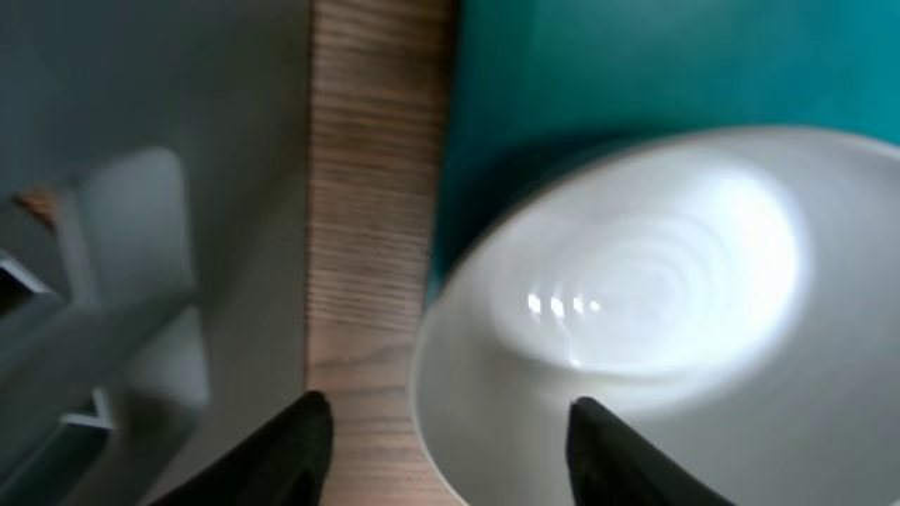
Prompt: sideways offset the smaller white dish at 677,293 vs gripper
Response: Just about 7cm right.

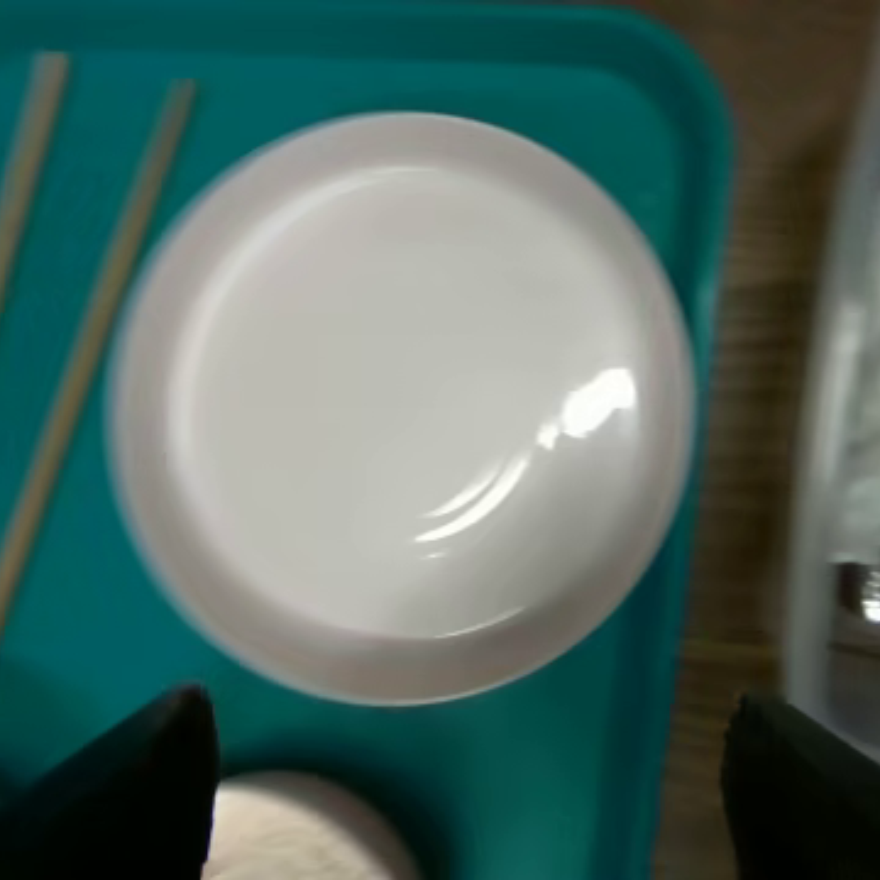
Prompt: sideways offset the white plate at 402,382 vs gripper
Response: Just about 2cm left.

